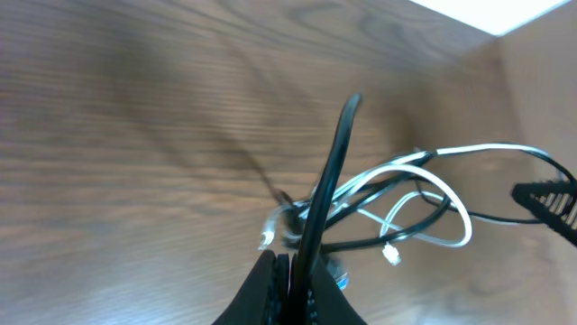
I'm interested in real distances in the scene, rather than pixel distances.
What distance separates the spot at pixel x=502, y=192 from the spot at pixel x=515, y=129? Best guess: 0.216 m.
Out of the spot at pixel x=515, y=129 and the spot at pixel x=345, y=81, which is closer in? The spot at pixel x=345, y=81 is the nearer one.
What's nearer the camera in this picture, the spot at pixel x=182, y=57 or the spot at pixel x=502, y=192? The spot at pixel x=182, y=57 is in front.
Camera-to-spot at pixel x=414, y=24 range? It's roughly 0.563 m from the lens.
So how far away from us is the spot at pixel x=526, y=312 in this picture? Somewhere near 0.584 m.
